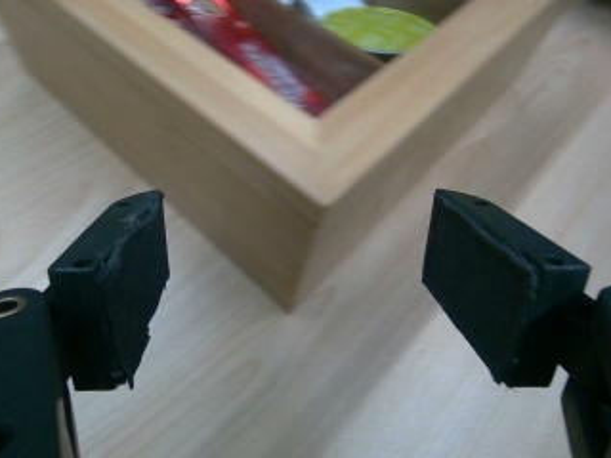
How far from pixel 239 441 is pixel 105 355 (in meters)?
0.11

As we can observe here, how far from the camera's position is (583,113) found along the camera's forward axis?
0.948 ft

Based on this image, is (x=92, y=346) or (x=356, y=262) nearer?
(x=92, y=346)

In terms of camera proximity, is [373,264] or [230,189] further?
[373,264]

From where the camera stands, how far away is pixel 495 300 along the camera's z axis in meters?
0.08

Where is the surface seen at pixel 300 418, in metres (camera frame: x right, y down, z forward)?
(-0.002, 0.077, 0.168)

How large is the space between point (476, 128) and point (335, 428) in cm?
19.7

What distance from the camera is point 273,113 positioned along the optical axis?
0.450ft

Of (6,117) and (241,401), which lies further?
(6,117)

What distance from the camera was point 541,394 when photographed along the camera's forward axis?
0.19 meters

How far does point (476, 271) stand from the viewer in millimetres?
90

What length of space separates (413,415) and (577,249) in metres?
0.13

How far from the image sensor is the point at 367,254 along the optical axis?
0.692 feet

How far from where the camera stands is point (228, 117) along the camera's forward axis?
0.14 meters

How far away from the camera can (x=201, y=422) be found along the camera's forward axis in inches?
6.36

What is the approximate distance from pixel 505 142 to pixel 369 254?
12.4 cm

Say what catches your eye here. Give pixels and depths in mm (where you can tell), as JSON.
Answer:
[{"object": "red packets", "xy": [247, 44], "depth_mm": 183}, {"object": "tea box", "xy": [285, 163], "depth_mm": 129}, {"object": "yellow-green capsule", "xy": [380, 18]}]

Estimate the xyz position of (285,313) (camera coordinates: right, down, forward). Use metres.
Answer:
(-0.010, 0.039, 0.189)
